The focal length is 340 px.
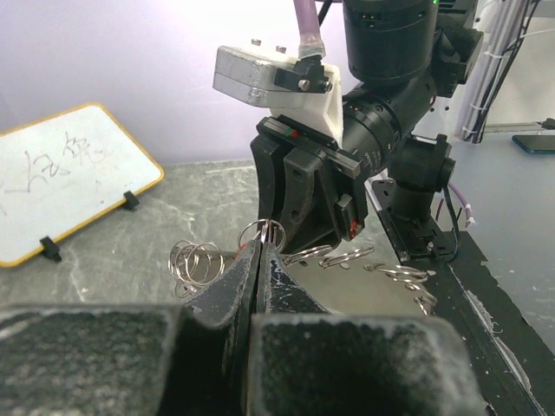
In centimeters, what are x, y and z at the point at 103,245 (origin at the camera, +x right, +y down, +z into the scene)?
(-27.7, 5.7, 54.1)

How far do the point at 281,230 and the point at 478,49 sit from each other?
0.715 ft

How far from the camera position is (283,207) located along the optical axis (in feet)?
0.802

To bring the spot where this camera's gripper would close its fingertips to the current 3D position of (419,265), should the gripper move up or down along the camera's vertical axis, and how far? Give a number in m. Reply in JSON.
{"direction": "down", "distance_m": 0.060}

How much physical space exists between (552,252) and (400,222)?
0.716ft

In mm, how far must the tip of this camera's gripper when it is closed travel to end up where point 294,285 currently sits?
54

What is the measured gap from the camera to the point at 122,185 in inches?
23.87

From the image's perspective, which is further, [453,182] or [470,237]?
[453,182]

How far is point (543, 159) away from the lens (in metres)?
0.707

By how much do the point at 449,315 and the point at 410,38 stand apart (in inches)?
13.59

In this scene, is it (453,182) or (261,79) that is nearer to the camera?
(261,79)

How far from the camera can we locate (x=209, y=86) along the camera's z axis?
2.316 feet

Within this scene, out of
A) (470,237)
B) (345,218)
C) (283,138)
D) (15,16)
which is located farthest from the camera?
(15,16)

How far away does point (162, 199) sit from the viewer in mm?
637

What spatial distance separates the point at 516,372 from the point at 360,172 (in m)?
0.308

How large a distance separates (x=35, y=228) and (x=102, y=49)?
366 mm

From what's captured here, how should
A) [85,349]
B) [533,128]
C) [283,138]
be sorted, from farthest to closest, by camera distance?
[533,128] → [283,138] → [85,349]

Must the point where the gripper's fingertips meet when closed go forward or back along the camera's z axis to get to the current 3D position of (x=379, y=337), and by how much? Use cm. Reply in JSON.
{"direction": "back", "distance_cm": 11.7}

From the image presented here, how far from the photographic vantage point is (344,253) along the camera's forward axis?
0.507 meters

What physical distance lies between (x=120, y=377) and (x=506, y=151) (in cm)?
88.7

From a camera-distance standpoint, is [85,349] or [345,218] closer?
[85,349]

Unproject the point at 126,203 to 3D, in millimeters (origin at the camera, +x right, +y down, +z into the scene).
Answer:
(-270, -13, 608)

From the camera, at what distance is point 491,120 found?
0.933 metres

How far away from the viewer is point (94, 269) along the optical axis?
502 mm

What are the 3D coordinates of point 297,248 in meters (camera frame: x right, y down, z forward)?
(0.015, 0.028, 0.249)

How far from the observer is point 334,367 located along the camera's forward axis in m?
0.031

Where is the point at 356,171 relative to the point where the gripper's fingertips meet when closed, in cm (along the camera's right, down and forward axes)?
(4.6, -4.2, 5.0)
